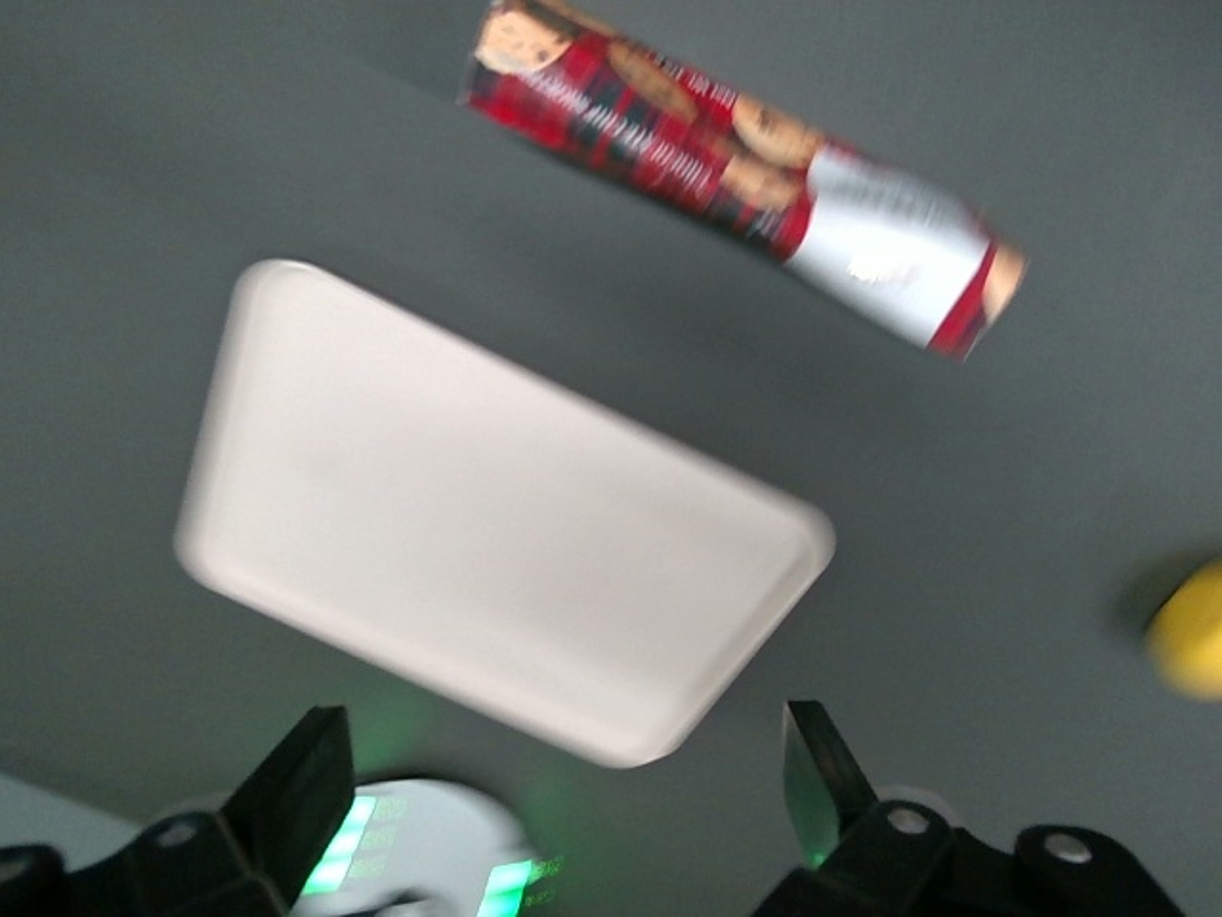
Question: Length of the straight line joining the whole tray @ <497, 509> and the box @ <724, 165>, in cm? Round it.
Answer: 26

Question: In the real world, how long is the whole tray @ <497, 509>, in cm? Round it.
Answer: 40

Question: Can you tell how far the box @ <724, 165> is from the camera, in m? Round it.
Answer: 0.33

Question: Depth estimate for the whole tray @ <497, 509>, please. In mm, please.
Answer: 486

